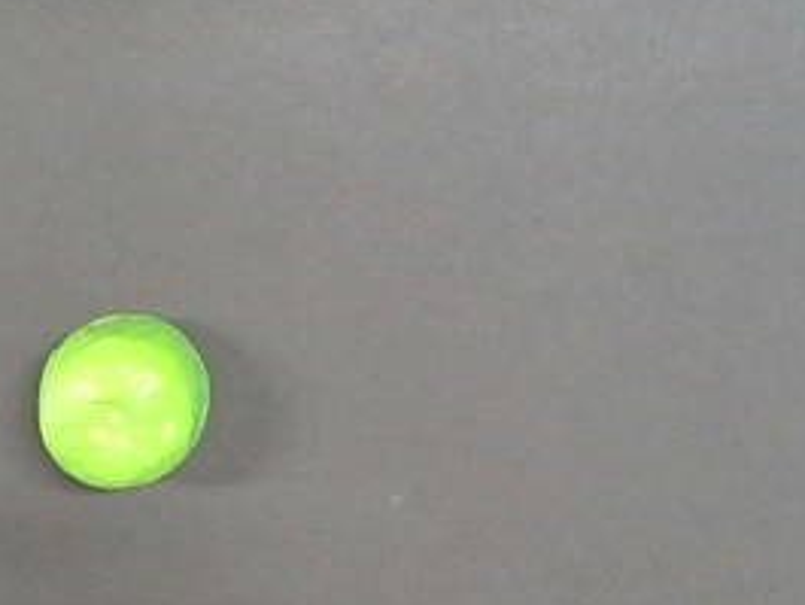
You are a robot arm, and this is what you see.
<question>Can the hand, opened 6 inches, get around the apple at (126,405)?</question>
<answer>Yes.</answer>
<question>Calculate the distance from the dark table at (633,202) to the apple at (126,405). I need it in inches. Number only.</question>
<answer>9.9</answer>
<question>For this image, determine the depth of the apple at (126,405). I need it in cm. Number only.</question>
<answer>49.4</answer>
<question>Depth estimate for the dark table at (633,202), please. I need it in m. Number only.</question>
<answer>0.538</answer>
